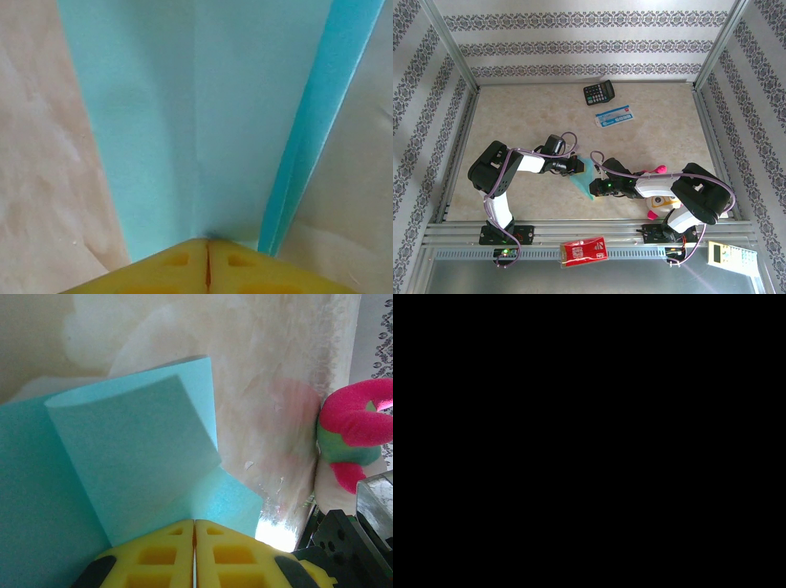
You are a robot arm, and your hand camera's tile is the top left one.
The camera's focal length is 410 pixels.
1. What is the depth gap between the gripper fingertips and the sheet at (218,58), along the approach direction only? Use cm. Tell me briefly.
Looks like 2.3 centimeters.
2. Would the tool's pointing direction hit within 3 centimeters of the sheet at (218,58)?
No.
